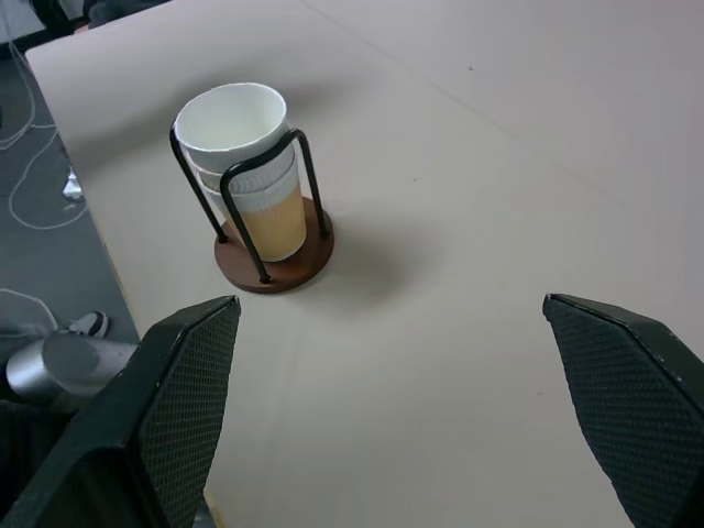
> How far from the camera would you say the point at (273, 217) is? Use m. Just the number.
0.304
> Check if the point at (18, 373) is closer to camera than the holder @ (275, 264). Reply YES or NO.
NO.
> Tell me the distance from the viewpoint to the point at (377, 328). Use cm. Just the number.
32.3
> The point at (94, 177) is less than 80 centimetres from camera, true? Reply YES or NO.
YES.
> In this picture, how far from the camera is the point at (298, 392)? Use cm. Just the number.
29.9
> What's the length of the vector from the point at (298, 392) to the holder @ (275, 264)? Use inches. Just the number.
4.2
